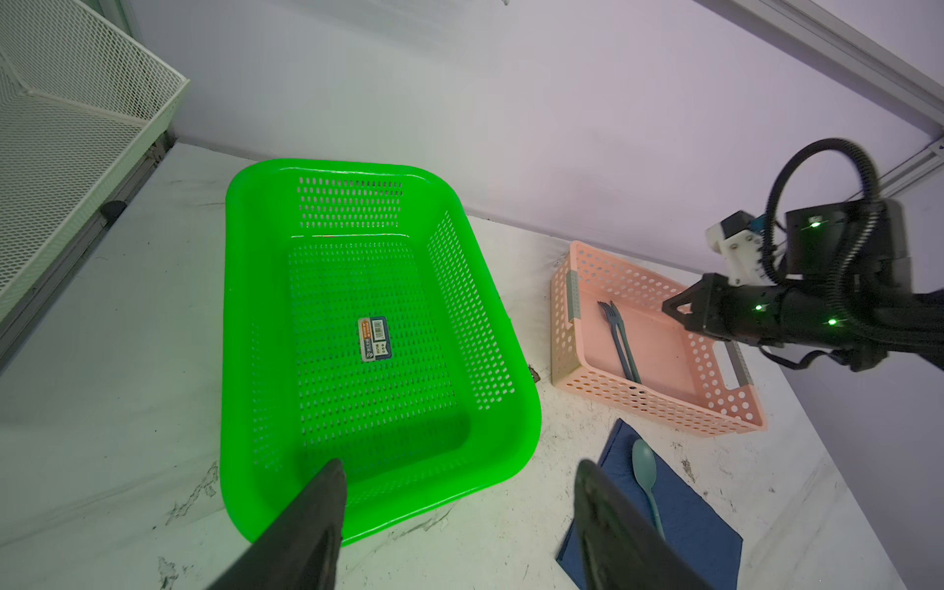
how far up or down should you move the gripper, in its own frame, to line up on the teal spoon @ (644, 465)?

down by 30.0 centimetres

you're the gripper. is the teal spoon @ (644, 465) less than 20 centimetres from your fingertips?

no

